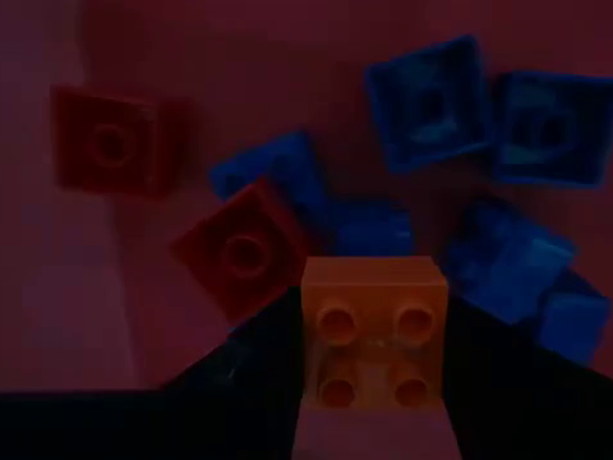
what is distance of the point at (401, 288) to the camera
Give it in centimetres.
About 9 centimetres.
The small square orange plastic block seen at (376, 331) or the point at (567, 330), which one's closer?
The small square orange plastic block seen at (376, 331), I think.
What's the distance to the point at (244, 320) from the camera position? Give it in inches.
5 inches from the camera.
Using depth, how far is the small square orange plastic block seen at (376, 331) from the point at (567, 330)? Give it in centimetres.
It comes to 8 centimetres.
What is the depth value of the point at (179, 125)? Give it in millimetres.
That's 147 millimetres.
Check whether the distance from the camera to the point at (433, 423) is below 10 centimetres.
No.
